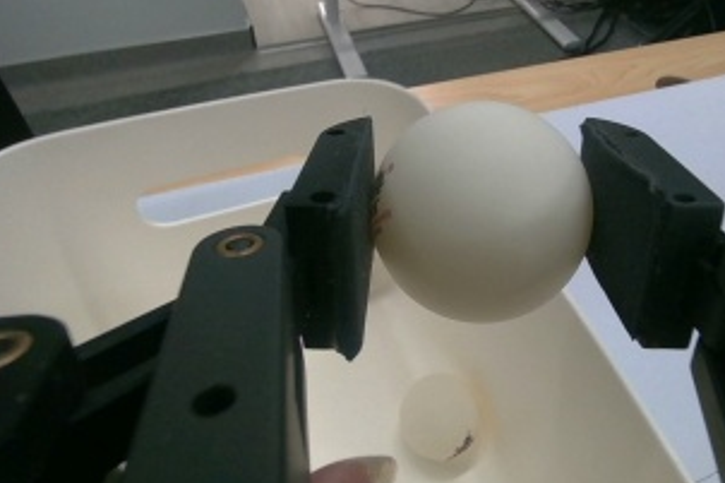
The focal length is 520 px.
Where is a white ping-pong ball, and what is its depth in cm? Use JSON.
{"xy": [483, 198], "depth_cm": 9.9}
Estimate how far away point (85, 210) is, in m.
0.233
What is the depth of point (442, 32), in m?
1.968
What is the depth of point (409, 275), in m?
0.103
